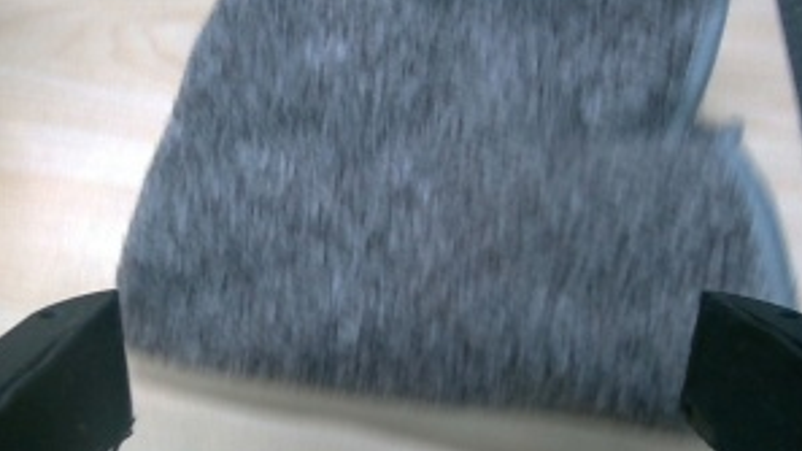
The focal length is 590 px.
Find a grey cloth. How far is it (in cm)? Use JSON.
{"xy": [446, 211], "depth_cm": 13.5}
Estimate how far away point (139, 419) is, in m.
0.140
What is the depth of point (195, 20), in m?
0.214
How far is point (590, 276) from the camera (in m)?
0.122
